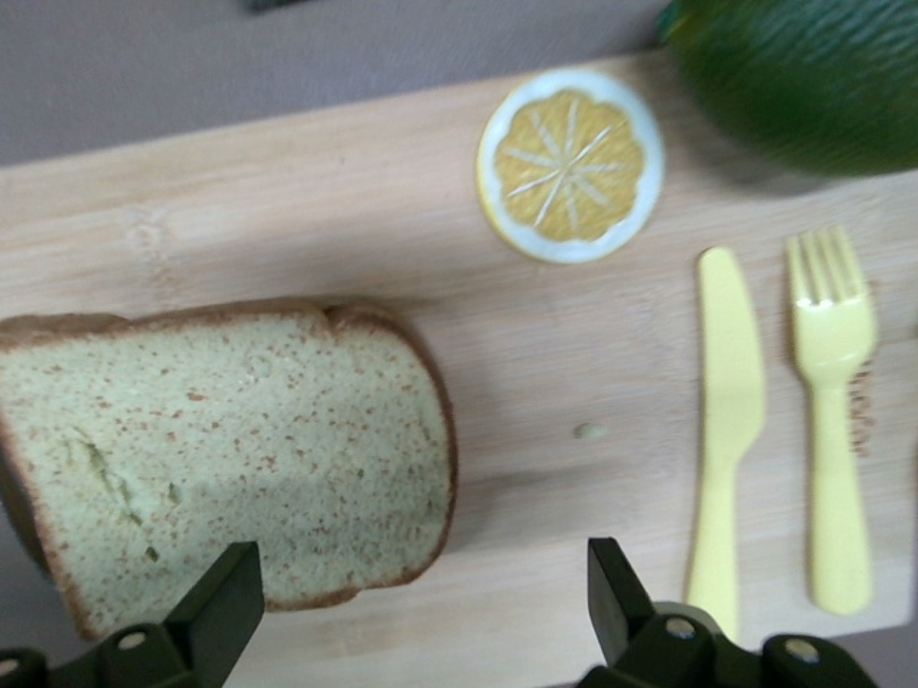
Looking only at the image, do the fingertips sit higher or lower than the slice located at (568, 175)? lower
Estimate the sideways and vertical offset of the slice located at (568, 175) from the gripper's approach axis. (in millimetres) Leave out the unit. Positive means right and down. [44, -111]
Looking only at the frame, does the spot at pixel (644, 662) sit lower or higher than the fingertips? lower
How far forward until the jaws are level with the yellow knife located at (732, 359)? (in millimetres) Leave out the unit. 36
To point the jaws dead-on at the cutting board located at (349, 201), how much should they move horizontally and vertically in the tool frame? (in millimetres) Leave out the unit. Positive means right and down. [-25, -104]
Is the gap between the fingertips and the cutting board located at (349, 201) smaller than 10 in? yes
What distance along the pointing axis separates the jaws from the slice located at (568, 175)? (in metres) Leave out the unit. 0.022
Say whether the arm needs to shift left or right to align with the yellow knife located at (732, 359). right
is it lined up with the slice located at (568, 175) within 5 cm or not no
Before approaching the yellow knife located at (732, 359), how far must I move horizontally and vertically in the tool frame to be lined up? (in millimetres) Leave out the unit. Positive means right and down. [106, -51]
